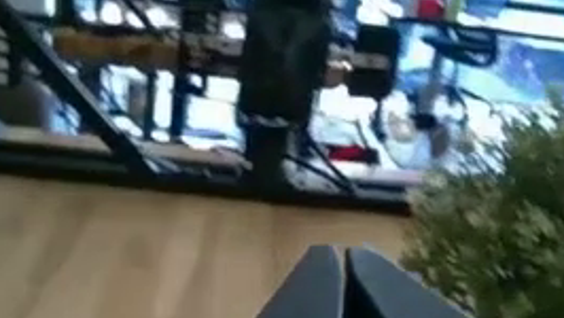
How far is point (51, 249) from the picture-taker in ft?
2.038

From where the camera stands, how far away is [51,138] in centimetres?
89.1

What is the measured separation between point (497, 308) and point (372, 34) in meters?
0.326

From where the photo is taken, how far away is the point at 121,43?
178.3cm

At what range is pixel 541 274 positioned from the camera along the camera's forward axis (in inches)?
15.09

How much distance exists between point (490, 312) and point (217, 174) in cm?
47.1

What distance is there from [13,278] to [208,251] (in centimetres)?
17.8

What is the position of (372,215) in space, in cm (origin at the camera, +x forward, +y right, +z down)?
(80.1, 10.5, 6.5)

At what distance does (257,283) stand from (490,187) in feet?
0.872

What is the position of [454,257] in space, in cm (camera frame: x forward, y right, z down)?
(40.9, 10.3, 5.9)

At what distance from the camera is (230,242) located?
2.240ft

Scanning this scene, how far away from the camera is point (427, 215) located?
447 mm

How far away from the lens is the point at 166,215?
2.390ft

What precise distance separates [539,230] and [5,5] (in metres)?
0.597

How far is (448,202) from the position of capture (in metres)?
0.430

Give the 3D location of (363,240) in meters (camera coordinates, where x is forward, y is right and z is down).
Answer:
(0.730, 0.087, 0.086)

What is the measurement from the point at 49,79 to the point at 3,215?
0.160m

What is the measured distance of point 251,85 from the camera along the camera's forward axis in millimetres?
761
